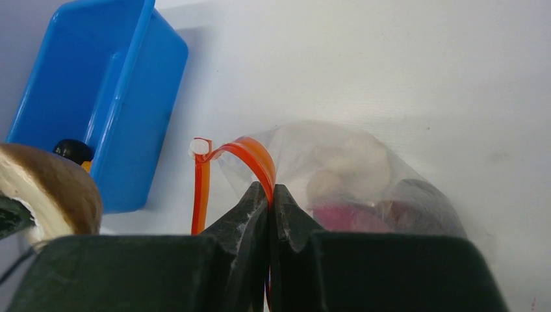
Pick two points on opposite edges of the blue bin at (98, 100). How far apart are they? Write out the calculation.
Physical size ≈ 27.8 cm
Edges: (32, 70), (168, 120)
Size in pixels = √((168 − 32)² + (120 − 70)²) = 145 px
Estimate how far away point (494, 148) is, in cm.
29.8
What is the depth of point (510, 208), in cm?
28.0
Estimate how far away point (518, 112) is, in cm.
29.5
